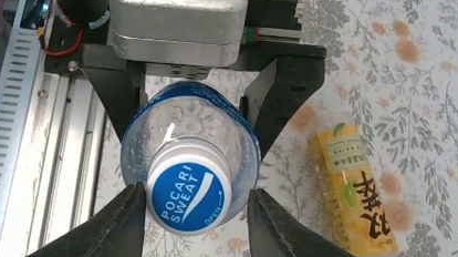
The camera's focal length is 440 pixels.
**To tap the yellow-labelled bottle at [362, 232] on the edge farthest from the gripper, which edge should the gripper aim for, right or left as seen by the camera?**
right

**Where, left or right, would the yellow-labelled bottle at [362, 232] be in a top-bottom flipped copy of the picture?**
right

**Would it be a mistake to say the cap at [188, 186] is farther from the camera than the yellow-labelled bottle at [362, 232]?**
yes

